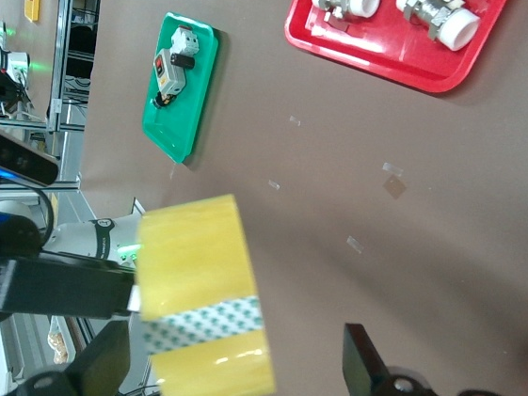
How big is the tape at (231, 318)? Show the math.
Physical size ≈ 7.1 cm
Edges: (144, 338), (259, 311)
Size in pixels = √((259 - 144)² + (338 - 311)²) = 118 px
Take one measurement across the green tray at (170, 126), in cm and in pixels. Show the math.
Physical size ≈ 33.1 cm
Edges: (160, 147), (192, 19)
Size in pixels = √((192 - 160)² + (147 - 19)²) = 132 px
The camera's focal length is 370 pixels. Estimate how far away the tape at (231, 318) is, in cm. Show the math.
Distance from the camera = focal length × physical size / size in pixels = 370 × 7.1 / 118 = 22.3 cm
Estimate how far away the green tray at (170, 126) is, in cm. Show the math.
Distance from the camera = focal length × physical size / size in pixels = 370 × 33.1 / 132 = 92.8 cm
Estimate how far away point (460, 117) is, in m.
0.452
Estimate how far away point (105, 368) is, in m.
0.127
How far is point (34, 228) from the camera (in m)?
0.352
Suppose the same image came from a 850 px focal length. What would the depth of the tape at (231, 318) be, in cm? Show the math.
Distance from the camera = focal length × physical size / size in pixels = 850 × 7.1 / 118 = 51.1 cm
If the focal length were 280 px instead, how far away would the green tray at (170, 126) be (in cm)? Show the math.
Distance from the camera = focal length × physical size / size in pixels = 280 × 33.1 / 132 = 70.2 cm
